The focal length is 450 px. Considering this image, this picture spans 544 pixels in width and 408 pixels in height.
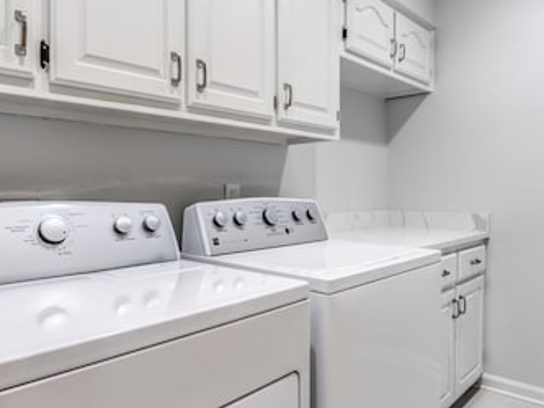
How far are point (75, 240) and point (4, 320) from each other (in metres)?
0.45

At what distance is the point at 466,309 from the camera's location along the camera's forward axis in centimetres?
230

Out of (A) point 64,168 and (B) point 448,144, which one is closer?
(A) point 64,168

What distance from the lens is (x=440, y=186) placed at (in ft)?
8.89

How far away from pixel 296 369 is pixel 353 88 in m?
2.00

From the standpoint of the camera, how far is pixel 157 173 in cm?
167

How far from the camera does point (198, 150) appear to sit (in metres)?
1.80

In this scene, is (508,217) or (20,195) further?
(508,217)

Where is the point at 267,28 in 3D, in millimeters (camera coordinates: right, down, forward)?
(-13, -642, 1641)

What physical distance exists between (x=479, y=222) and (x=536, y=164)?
0.45 m

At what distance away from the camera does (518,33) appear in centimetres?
240

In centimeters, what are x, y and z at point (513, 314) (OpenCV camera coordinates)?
(137, 62, 246)

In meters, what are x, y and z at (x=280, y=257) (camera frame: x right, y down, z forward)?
(0.03, 0.18, 1.51)

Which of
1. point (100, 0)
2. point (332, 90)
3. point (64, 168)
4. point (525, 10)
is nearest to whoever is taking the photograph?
point (100, 0)

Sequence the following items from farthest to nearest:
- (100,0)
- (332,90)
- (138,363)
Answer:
(332,90) → (100,0) → (138,363)

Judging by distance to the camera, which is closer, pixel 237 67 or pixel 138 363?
pixel 138 363

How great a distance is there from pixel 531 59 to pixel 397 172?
1.00 metres

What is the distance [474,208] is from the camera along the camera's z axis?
2586 millimetres

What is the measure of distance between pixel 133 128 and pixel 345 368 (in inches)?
41.3

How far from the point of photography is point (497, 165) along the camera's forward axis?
249 cm

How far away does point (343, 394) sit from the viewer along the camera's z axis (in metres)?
1.19

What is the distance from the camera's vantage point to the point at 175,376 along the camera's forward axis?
804 mm

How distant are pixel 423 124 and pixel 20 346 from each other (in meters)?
2.58
